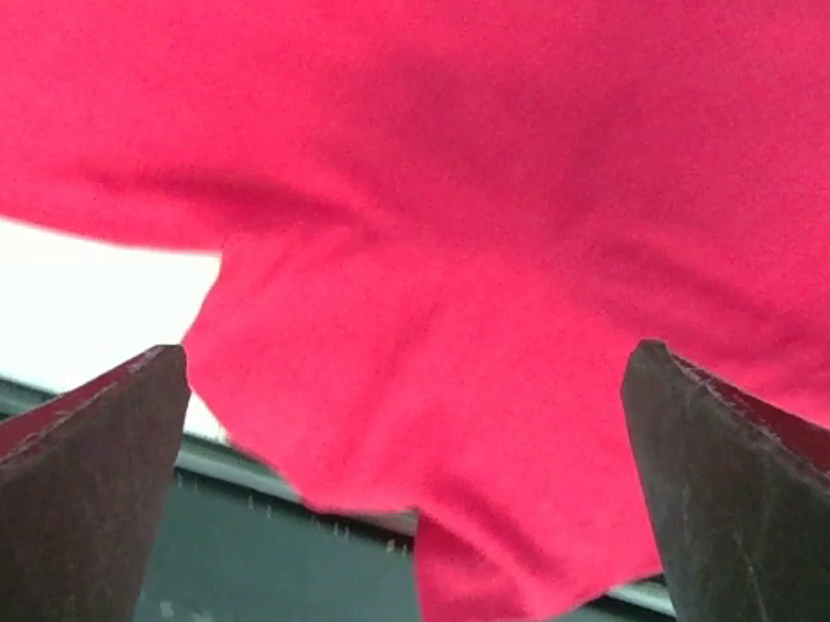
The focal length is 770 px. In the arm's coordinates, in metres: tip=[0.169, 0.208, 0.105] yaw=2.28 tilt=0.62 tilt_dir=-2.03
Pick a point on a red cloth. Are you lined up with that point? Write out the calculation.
Red cloth: pixel (564, 96)
Where the gripper would land, going straight down: (476, 227)
Offset right in the image ≈ 0.023 m
Offset up in the image ≈ 0.039 m
Image right, in the arm's axes = (cos(yaw), sin(yaw)) = (cos(2.28), sin(2.28)) = (-0.651, 0.759)
Image up, in the arm's axes = (-sin(yaw), cos(yaw)) = (-0.759, -0.651)
Move = offset right × image right + offset up × image up = 0.023 × (-0.651, 0.759) + 0.039 × (-0.759, -0.651) = (-0.045, -0.008) m
Target = tip + move = (0.169, 0.208) + (-0.045, -0.008) = (0.124, 0.200) m
Length of the move = √((-0.045)² + (-0.008)²) = 0.046 m
Lined up (within 0.02 m)? 0.046 ≥ 0.02, so no
